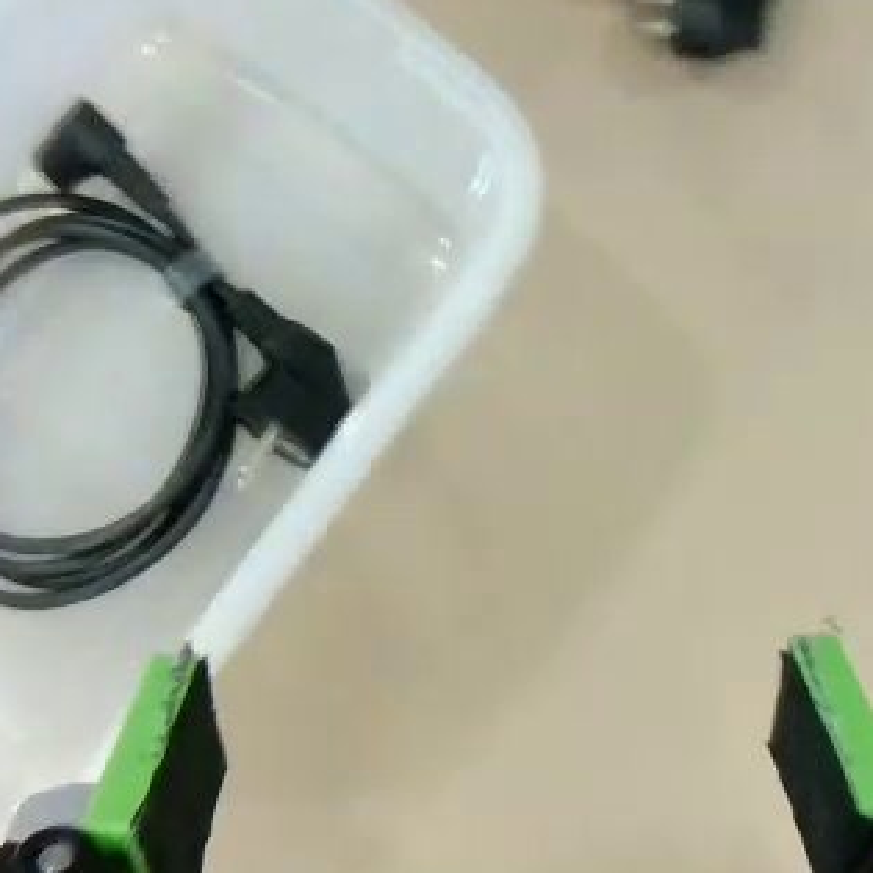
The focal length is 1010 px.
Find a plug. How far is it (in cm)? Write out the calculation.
Pixel: (297, 397)
Endpoints: (240, 423), (306, 324)
Size in pixels = sqrt((306 - 240)^2 + (423 - 324)^2) = 119 px
Real size: about 4.1 cm
Distance from the camera = focal length * real size / size in pixels = 1010 * 4.1 / 119 = 34.8 cm
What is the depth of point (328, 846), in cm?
36.0
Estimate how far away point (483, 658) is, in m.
0.369
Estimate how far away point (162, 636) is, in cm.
36.0
